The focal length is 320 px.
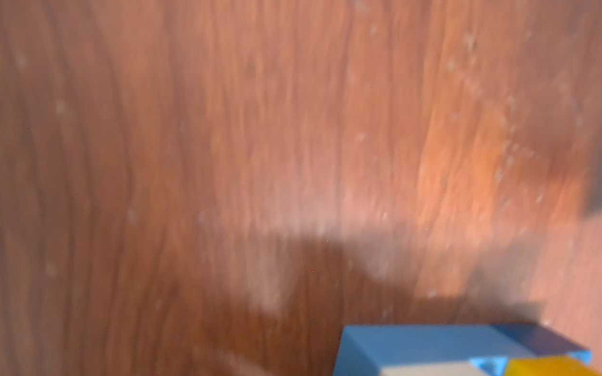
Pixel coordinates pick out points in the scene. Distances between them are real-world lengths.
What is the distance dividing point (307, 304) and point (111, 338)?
4.8 cm

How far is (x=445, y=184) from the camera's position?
97mm

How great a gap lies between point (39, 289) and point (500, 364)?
0.121 metres

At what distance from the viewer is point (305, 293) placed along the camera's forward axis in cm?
8.6

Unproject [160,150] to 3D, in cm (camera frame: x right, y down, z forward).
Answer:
(-3.0, -0.7, 6.9)

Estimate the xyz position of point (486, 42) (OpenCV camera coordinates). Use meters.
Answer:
(0.051, -0.037, 0.093)

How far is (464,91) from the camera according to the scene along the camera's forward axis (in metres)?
0.093

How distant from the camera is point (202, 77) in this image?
0.230ft

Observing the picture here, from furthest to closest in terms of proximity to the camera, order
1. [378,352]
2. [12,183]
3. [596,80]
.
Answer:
[596,80], [378,352], [12,183]

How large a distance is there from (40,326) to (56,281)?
0.010 m

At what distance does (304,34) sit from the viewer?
0.076m

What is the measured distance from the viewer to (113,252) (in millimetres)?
69

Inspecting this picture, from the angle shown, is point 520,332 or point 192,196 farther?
point 520,332

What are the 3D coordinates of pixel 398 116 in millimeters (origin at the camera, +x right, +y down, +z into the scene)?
(26, -17, 87)

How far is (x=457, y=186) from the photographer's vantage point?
0.098 m

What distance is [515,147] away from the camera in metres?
0.103

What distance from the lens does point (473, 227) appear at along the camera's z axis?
103 millimetres

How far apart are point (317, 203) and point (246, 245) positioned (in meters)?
0.021

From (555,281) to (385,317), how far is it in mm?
78

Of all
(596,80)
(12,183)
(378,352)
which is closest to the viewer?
(12,183)

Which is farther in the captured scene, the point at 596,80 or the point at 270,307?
the point at 596,80

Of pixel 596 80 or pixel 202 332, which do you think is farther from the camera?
pixel 596 80

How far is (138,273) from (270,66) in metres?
0.053
